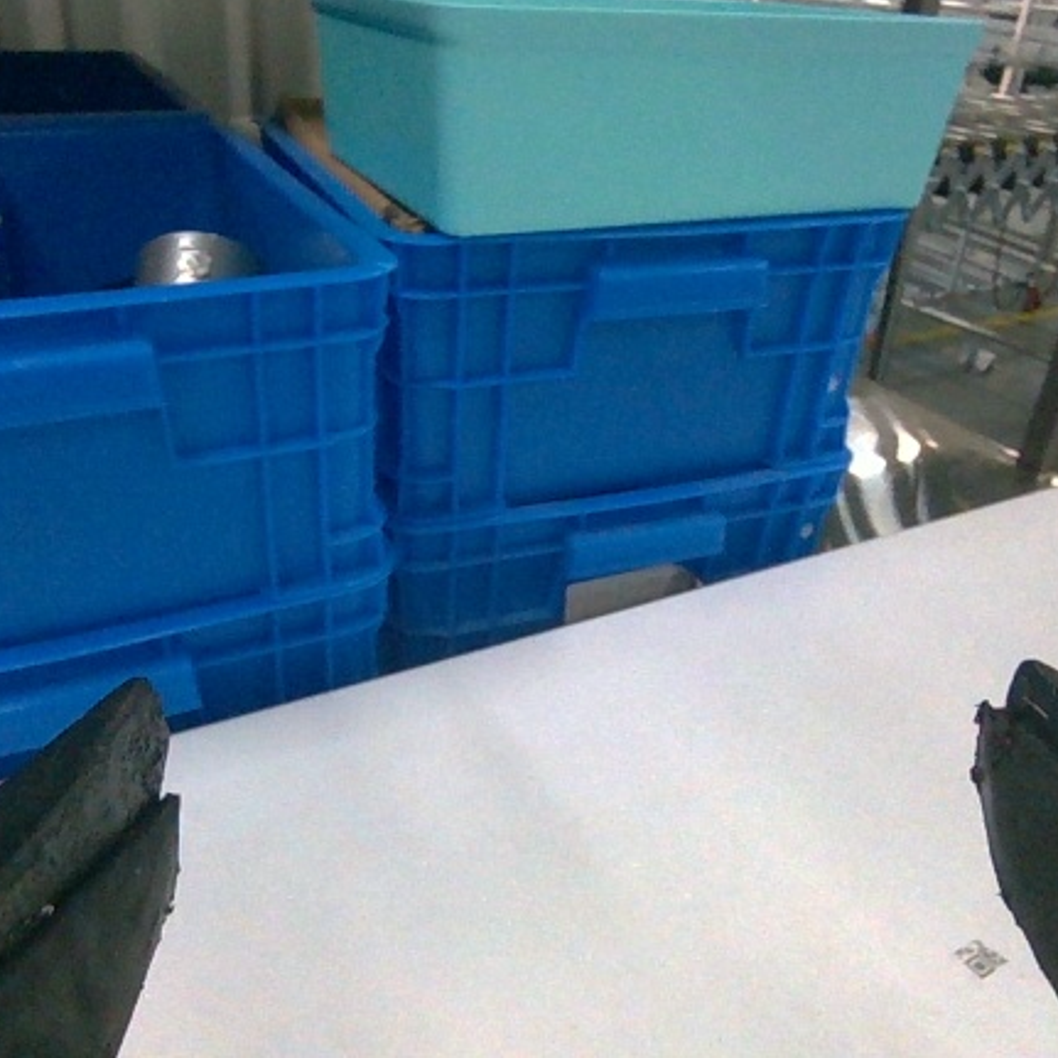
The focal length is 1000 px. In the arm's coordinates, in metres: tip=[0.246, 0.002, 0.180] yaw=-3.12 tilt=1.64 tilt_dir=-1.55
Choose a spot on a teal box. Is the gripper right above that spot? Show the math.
Teal box: at (506, 111)
Where the gripper would land: below the image
Offset right in the image ~ -0.004 m
Offset up in the image ~ 0.397 m
Image right, in the arm's axes = (cos(yaw), sin(yaw)) = (cos(-3.12), sin(-3.12)) = (-1.000, -0.022)
Image up, in the arm's axes = (-sin(yaw), cos(yaw)) = (0.022, -1.000)
Move = offset right * image right + offset up * image up = -0.004 * (-1.000, -0.022) + 0.397 * (0.022, -1.000) = (0.013, -0.397) m
Goal = tip + move = (0.246, 0.002) + (0.013, -0.397) = (0.259, -0.395) m
Distance to move = sqrt(0.013**2 + (-0.397)**2) = 0.397 m
Lined up (within 0.02 m)? 0.397 >= 0.02, so no
